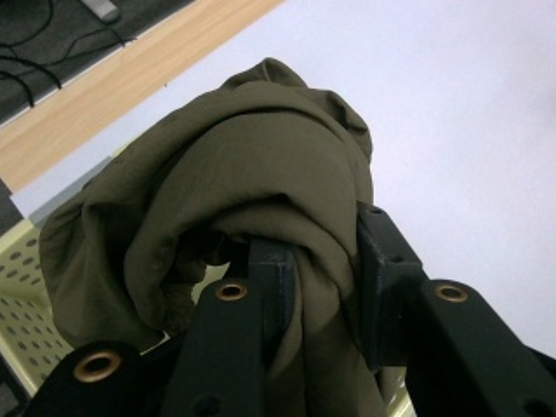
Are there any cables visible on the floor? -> Yes, some dark cables are lying on the floor in the upper left corner.
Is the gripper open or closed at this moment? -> Partly closed, pinching the fabric
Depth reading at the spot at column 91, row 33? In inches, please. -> 53.5 inches
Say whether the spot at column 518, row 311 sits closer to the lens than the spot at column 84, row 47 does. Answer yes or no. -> yes
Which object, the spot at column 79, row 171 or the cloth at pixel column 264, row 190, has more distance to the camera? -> the spot at column 79, row 171
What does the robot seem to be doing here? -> Moving fabric into or out of a basket
